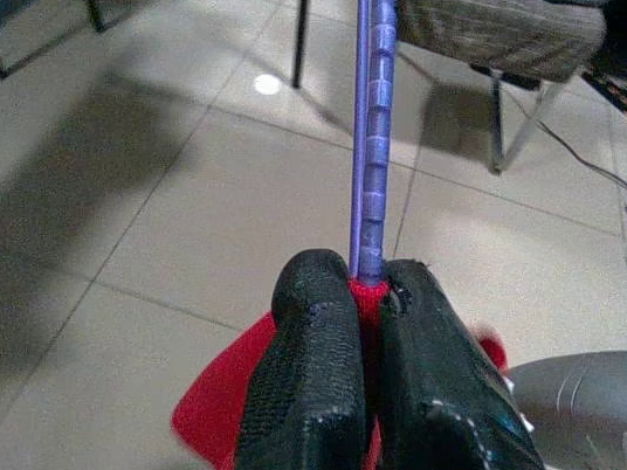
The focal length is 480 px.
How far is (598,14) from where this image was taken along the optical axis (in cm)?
94.7

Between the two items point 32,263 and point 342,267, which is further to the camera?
point 32,263

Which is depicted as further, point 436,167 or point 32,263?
point 436,167

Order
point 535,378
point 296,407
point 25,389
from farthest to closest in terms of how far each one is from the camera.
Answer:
point 25,389, point 535,378, point 296,407

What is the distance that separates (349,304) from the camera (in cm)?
7.6

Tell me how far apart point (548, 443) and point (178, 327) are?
68.5cm

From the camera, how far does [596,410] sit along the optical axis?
29.2 centimetres

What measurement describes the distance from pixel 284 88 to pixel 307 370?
4.116 feet

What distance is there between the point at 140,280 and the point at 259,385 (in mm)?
916

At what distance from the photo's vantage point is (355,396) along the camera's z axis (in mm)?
60

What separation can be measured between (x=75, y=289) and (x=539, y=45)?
3.413 feet

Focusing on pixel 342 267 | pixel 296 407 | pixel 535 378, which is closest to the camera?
pixel 296 407

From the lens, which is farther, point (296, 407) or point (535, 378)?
point (535, 378)

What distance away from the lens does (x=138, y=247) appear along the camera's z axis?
0.952 m

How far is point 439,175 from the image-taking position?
3.958 feet

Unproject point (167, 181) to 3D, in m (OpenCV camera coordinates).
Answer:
(-0.317, -0.115, 1.042)

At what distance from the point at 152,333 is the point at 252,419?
0.867 metres

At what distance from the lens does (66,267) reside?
919mm

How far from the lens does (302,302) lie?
0.245 feet

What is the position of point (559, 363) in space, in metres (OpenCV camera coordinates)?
(0.183, 0.096, 0.344)

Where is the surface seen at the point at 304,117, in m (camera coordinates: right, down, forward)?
(-0.021, -0.293, 1.194)

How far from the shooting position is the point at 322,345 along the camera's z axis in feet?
0.215

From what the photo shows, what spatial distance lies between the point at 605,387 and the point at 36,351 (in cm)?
87.6
